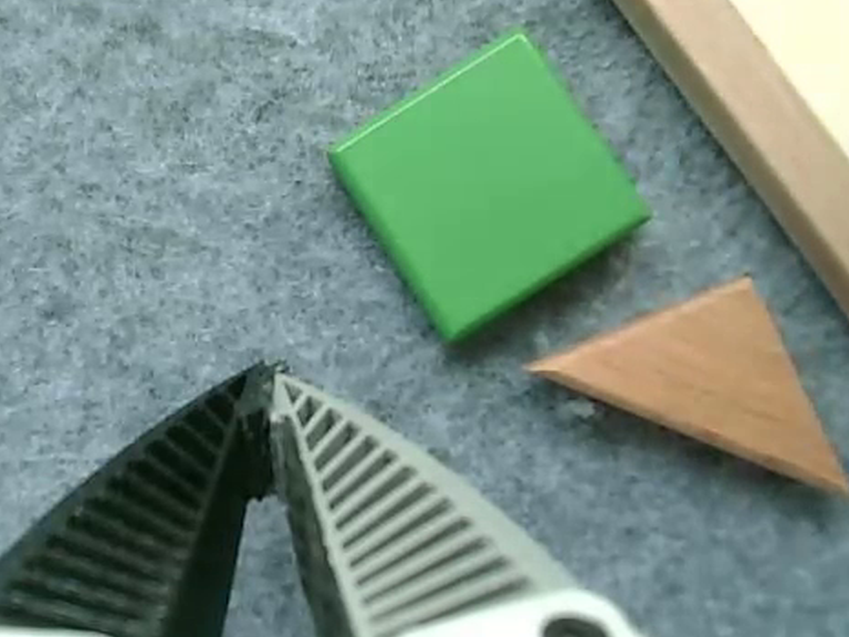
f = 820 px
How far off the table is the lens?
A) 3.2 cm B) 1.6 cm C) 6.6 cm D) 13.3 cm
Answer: D)
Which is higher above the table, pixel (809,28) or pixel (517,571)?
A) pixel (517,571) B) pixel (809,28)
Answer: A)
